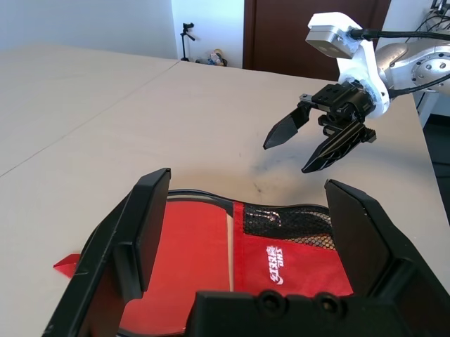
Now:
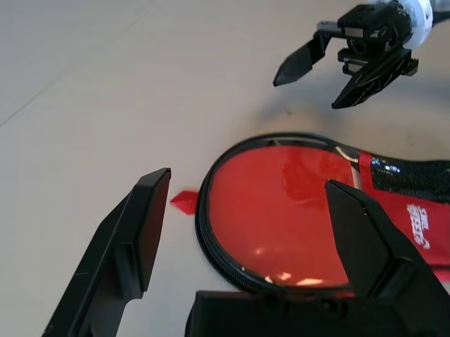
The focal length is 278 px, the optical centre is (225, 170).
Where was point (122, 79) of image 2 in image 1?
[112, 155]
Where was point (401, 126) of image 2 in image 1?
hidden
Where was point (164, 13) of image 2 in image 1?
[162, 97]
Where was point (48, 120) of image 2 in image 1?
[35, 191]
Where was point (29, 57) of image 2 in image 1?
[34, 131]
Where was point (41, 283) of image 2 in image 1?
out of view
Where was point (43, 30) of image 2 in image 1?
[53, 108]
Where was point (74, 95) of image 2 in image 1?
[64, 168]
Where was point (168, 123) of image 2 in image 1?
hidden
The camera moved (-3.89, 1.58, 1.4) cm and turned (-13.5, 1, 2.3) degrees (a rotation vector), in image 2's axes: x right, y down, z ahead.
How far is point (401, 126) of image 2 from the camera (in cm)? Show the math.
Match in image 1: hidden, so can't triangulate
Estimated depth: about 33.4 cm
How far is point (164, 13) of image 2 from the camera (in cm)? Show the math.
Match in image 1: (162, 97)
Lens distortion: small
Corrected for the turn = (162, 97) rotated by (13.5, -1, -2.3) degrees = (146, 23)
Shift in x = 146 - 164 = -18 px
Pixels from centre = 146 - 225 = -79 px
Depth = (focal length * move right - pixels from centre * move ahead) / shift = (278 * (-3.89) - (-79) * 1.4) / (-18) = (-1081.42 - (-110.6)) / (-18) = -970.82 / (-18) = 53.9 cm
